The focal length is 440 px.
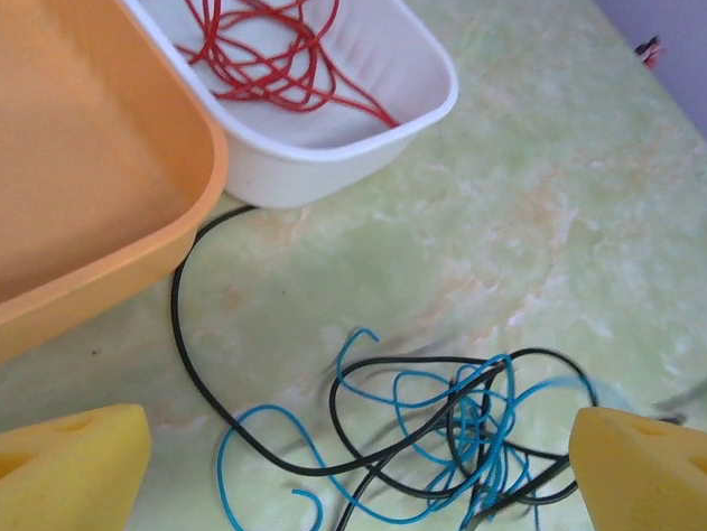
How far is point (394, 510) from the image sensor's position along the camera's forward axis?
0.680 feet

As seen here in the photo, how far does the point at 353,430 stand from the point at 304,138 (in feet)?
0.59

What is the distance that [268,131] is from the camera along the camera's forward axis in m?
0.27

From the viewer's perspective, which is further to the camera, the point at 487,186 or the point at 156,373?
the point at 487,186

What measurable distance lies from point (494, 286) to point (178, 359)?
19.6 centimetres

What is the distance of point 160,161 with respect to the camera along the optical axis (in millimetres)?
231

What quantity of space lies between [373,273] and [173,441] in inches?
5.33

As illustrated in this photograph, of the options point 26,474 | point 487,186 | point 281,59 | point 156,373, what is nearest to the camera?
point 26,474

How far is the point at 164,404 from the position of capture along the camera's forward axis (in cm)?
19.3

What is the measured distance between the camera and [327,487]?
20.1 centimetres

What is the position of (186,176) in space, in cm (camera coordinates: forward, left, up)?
(21.7, 8.3, 4.4)

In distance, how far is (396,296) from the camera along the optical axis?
0.26 meters

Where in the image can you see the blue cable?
(477, 427)

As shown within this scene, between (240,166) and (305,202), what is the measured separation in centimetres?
5.1

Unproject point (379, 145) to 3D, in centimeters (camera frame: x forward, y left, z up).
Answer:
(21.3, -1.3, 5.8)

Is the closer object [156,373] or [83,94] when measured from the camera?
[156,373]

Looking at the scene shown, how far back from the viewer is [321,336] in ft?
0.76

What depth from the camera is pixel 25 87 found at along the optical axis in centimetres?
22.9
